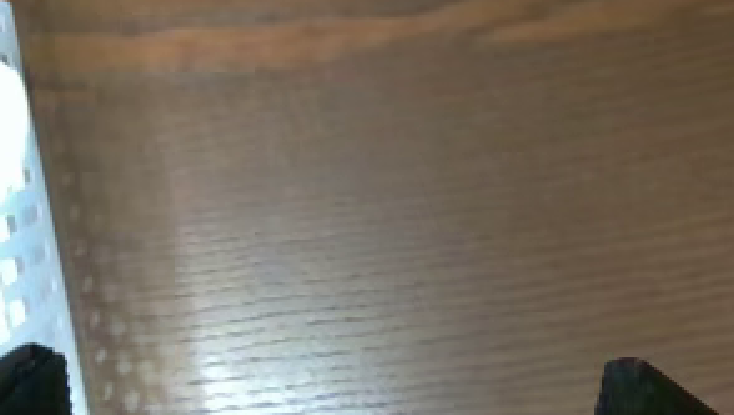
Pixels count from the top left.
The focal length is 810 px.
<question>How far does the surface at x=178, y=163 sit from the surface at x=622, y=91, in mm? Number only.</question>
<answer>157</answer>
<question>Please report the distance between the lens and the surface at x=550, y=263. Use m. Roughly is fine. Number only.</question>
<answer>0.29</answer>
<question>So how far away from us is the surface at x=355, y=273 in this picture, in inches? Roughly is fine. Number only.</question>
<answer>12</answer>
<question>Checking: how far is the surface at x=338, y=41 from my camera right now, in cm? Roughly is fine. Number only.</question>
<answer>28</answer>
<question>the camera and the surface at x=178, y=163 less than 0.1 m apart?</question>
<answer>no</answer>
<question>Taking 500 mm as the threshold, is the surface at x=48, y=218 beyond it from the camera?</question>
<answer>no</answer>
